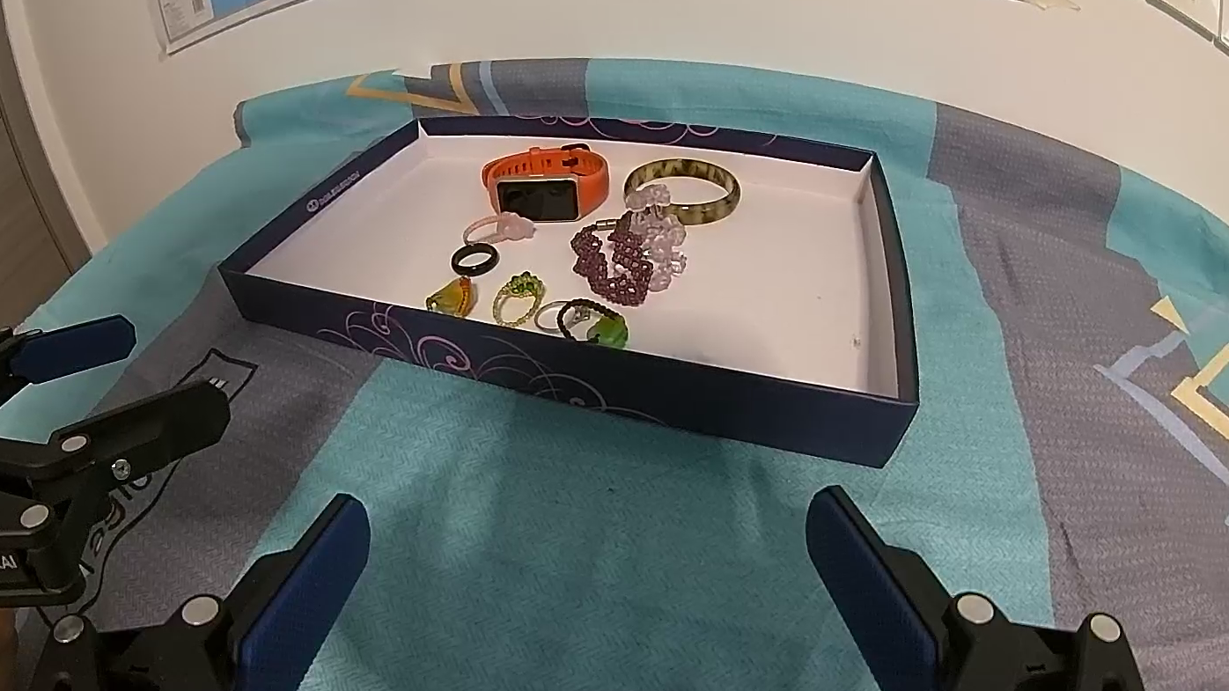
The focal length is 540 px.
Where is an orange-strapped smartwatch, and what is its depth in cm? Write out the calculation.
Location: (545, 185)
Edges: (486, 189), (609, 179)
Size in pixels = √((609 − 486)² + (189 − 179)²) = 123 px
Real size ≈ 6.3 cm
Distance = focal length × real size ÷ size in pixels = 540 × 6.3 ÷ 123 = 27.7 cm
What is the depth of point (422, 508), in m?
0.16
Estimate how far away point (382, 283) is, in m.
0.25
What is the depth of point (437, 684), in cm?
11.7
